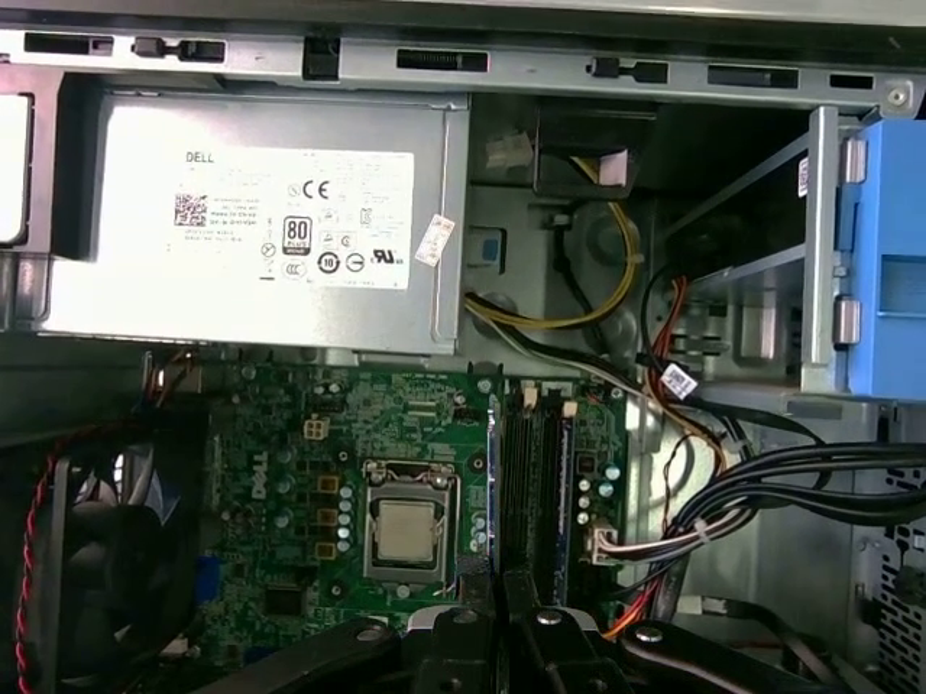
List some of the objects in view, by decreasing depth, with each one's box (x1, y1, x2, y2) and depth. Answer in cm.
green motherboard: [198, 361, 625, 672]; 31.6 cm
yellow cable: [466, 158, 640, 330]; 27.0 cm
black cable bundle: [619, 442, 926, 619]; 24.7 cm
black cooling fan: [23, 414, 205, 693]; 20.8 cm

